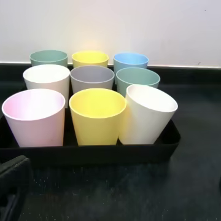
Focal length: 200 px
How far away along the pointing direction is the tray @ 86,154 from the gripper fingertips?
13.8 centimetres

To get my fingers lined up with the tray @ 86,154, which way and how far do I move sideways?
left by 4.8 centimetres

